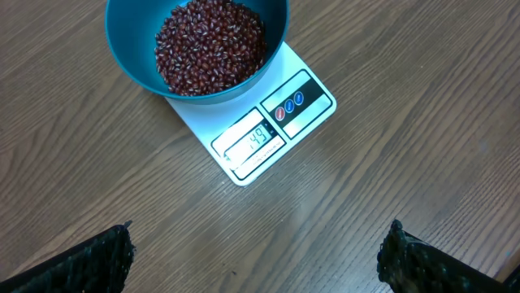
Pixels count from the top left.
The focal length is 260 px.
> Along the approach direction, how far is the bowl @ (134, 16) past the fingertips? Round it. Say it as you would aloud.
Twenty-three centimetres.
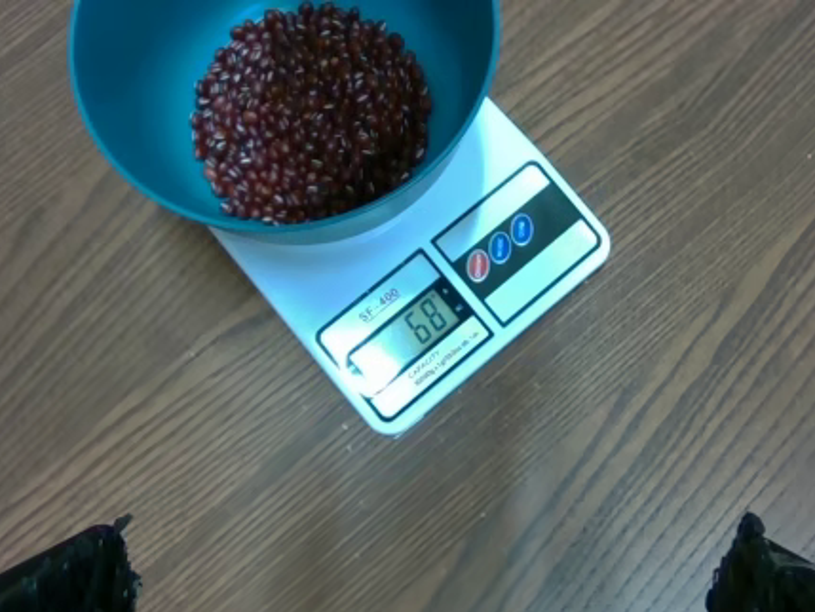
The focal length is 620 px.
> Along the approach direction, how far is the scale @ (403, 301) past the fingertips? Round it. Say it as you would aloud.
Twenty-one centimetres.
